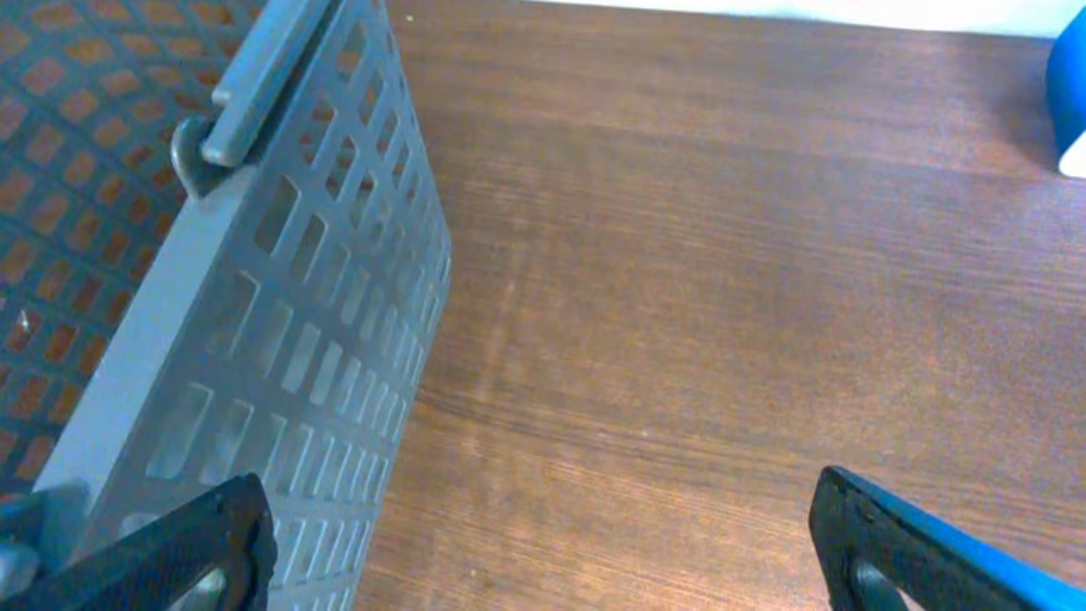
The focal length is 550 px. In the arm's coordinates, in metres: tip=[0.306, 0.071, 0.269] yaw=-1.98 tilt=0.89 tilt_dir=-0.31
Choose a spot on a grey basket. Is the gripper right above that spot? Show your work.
Grey basket: at (255, 340)
Where the gripper would land: (597, 544)
Offset right in the image ≈ -0.105 m
Offset up in the image ≈ 0.057 m
Image right, in the arm's axes = (cos(yaw), sin(yaw)) = (cos(-1.98), sin(-1.98)) = (-0.398, -0.917)
Image up, in the arm's axes = (-sin(yaw), cos(yaw)) = (0.917, -0.398)
Move = offset right × image right + offset up × image up = -0.105 × (-0.398, -0.917) + 0.057 × (0.917, -0.398) = (0.094, 0.074) m
New position = tip + move = (0.306, 0.071) + (0.094, 0.074) = (0.400, 0.145) m
Length of the move = √(0.094² + 0.074²) = 0.120 m
Lined up (within 0.02 m)? 0.120 ≥ 0.02, so no
